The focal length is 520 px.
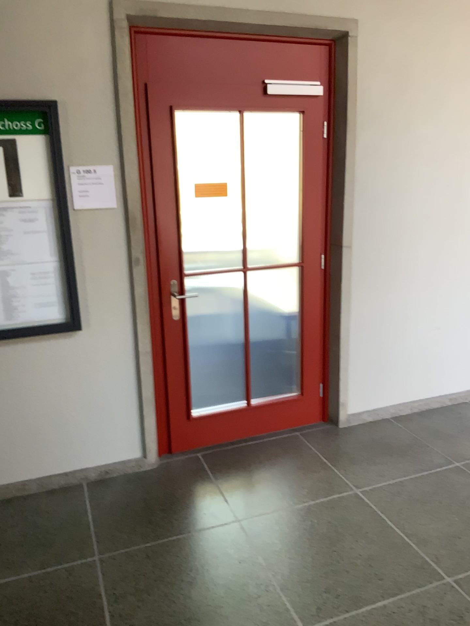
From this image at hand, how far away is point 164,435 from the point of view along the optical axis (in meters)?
3.15

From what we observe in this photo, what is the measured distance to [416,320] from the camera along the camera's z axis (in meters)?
3.57

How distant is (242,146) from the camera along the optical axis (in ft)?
9.56

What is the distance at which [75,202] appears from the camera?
2633mm

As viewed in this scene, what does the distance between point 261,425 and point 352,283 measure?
1.08m

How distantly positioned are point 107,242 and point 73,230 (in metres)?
0.18

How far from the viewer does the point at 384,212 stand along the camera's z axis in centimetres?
330

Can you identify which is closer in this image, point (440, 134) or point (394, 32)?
point (394, 32)

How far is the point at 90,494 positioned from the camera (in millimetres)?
2793

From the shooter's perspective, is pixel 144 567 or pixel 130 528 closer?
pixel 144 567

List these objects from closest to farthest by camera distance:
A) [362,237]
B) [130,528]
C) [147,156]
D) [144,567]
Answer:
[144,567] < [130,528] < [147,156] < [362,237]

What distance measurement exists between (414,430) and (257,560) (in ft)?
5.07

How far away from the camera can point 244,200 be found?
9.77 feet

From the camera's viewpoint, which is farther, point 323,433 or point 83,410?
point 323,433

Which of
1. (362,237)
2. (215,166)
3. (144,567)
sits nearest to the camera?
(144,567)

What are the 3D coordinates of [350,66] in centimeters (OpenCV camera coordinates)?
(66, -137, 298)

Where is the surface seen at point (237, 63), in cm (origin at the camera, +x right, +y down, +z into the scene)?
(2, -132, 285)

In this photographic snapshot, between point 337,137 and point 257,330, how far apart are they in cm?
125

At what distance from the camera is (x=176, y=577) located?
2213 millimetres

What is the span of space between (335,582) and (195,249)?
1787 mm

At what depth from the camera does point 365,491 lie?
2.76m

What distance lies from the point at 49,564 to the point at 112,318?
47.6 inches

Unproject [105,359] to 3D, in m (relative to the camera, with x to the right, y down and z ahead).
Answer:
(-0.71, 0.29, 2.87)
